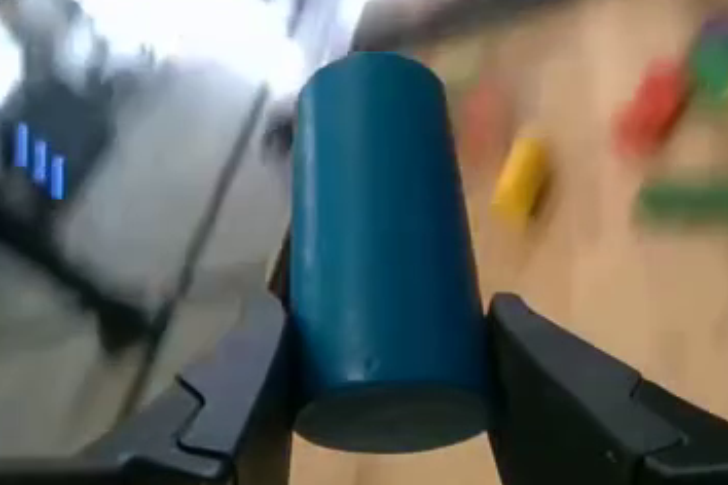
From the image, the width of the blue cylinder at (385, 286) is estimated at 2.6 cm.
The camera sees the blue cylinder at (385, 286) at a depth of 9.0 cm.
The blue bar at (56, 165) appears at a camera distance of 287.7 cm.
